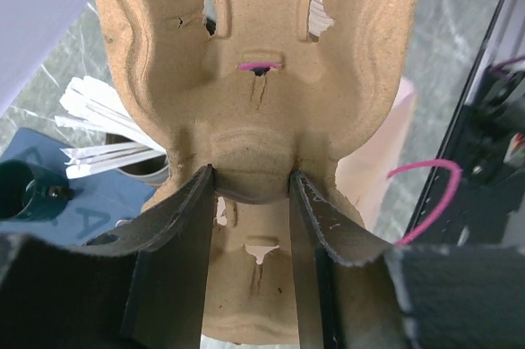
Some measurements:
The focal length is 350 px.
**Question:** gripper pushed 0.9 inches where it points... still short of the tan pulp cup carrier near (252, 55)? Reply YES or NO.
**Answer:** YES

